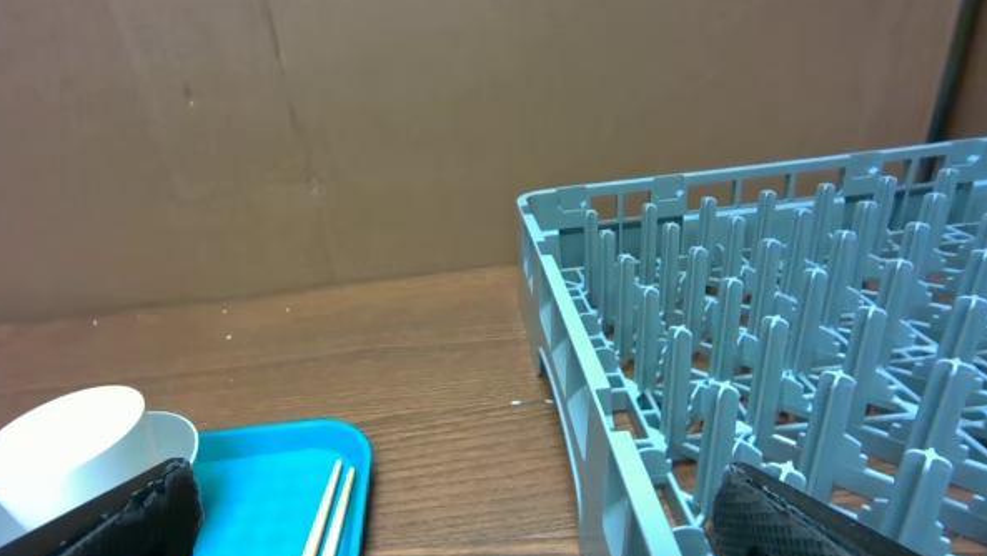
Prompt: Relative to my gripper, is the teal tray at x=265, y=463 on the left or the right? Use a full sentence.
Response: The side of the gripper that the teal tray is on is the left.

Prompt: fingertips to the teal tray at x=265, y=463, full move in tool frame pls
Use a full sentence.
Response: You'd move 13.3 cm to the left, 19.2 cm down and 21.8 cm forward.

